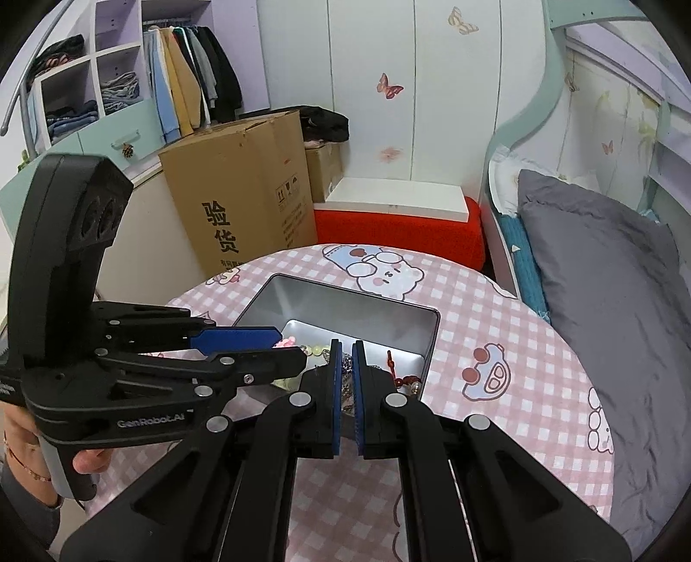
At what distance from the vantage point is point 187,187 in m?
0.769

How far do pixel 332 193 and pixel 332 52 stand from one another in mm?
716

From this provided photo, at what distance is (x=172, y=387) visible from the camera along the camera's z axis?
2.95 inches

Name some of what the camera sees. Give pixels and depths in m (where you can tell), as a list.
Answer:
- thin silver chain (346, 368)
- red stool (397, 229): 1.085 m
- big cardboard box (242, 190): 0.735 m
- gray blanket (605, 281)

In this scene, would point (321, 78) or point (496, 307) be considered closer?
point (496, 307)

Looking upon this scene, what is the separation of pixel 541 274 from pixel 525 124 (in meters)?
0.780

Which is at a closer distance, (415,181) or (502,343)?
(502,343)

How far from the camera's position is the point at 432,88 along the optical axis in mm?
923

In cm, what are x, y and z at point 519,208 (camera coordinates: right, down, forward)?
(69.2, -29.1, 86.4)

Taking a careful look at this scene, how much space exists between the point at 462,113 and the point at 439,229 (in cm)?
58.2

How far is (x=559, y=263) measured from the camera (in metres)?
0.592

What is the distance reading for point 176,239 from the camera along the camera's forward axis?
0.910 meters

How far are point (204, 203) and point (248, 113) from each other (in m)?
0.665

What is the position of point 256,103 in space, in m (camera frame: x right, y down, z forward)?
(-0.448, -0.901, 1.084)

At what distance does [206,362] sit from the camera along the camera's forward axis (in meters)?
0.101

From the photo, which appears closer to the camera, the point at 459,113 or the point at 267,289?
the point at 267,289

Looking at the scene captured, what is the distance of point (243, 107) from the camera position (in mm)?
1078

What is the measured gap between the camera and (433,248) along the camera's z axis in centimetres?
109.5
